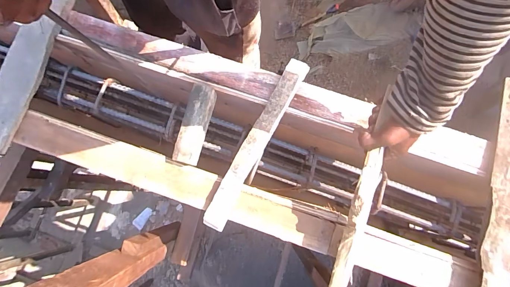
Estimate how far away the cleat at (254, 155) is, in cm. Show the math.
Edges: (302, 62), (210, 228)
Actual span ≈ 34.8 cm
Span in pixels = sqrt((302 - 210)^2 + (228 - 62)^2) = 190 px
Focal length ≈ 290 px
Distance from the camera = focal length * actual span / span in pixels = 290 * 34.8 / 190 = 53.1 cm
